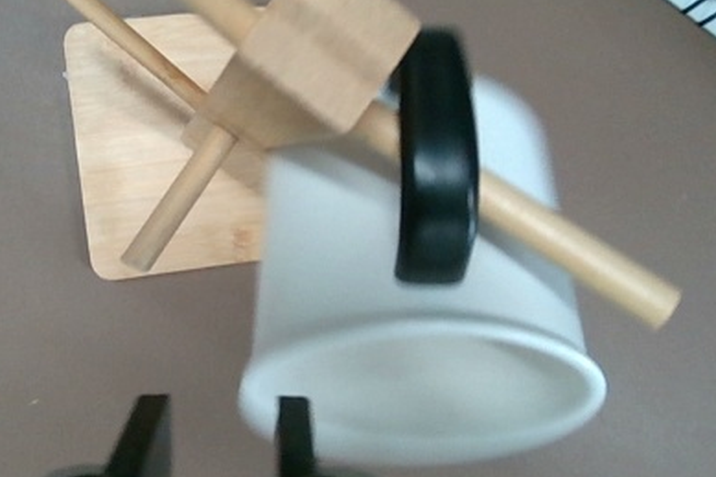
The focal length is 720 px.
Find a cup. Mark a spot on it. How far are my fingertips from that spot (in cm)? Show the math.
Where the fingertips would meet: at (220, 461), depth ≈ 16.4 cm
Cup: at (473, 369), depth ≈ 19.3 cm
Ahead = object depth - fingertip depth = 19.3 - 16.4 = 2.9 cm
Right of the fingertips ≈ 6.7 cm
Down from the fingertips ≈ -1.4 cm
Distance = sqrt(ahead^2 + right^2 + down^2) = sqrt(2.9^2 + 6.7^2 + (-1.4)^2) = 7.4 cm
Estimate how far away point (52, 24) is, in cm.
45.0
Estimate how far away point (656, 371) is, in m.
0.51
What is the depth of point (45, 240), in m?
0.45
